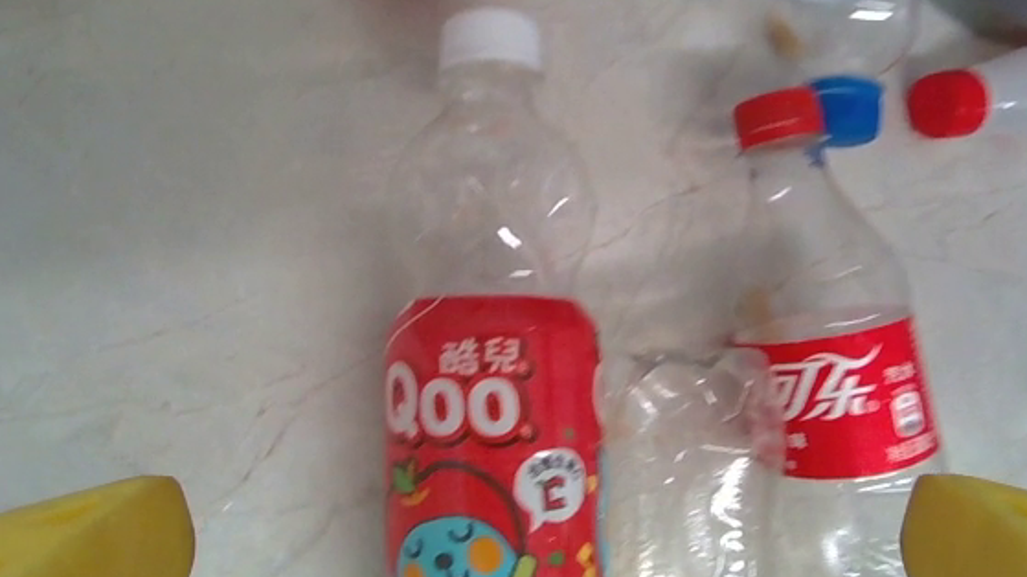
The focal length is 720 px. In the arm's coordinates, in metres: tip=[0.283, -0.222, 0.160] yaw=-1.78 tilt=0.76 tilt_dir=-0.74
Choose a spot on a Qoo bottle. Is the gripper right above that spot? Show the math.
Qoo bottle: at (496, 480)
Going straight down, the gripper lands at: (341, 438)
Error right in the image: about 0.026 m
Error up in the image: about -0.006 m
Image right, in the arm's axes = (cos(yaw), sin(yaw)) = (cos(-1.78), sin(-1.78)) = (-0.208, -0.978)
Image up, in the arm's axes = (-sin(yaw), cos(yaw)) = (0.978, -0.208)
Move = error right * image right + error up * image up = 0.026 * (-0.208, -0.978) + (-0.006) * (0.978, -0.208) = (-0.011, -0.024) m
Target = tip + move = (0.283, -0.222) + (-0.011, -0.024) = (0.272, -0.246) m
Distance to move = sqrt((-0.011)^2 + (-0.024)^2) = 0.026 m
Lined up (within 0.02 m)? 0.026 >= 0.02, so no
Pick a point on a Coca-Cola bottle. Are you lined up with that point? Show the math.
Coca-Cola bottle: at (846, 405)
Going straight down, the gripper lands at: (341, 438)
Error right in the image: about 0.143 m
Error up in the image: about 0.008 m
Image right, in the arm's axes = (cos(yaw), sin(yaw)) = (cos(-1.78), sin(-1.78)) = (-0.208, -0.978)
Image up, in the arm's axes = (-sin(yaw), cos(yaw)) = (0.978, -0.208)
Move = error right * image right + error up * image up = 0.143 * (-0.208, -0.978) + 0.008 * (0.978, -0.208) = (-0.022, -0.142) m
Target = tip + move = (0.283, -0.222) + (-0.022, -0.142) = (0.261, -0.364) m
Distance to move = sqrt((-0.022)^2 + (-0.142)^2) = 0.144 m
Lined up (within 0.02 m)? 0.144 >= 0.02, so no
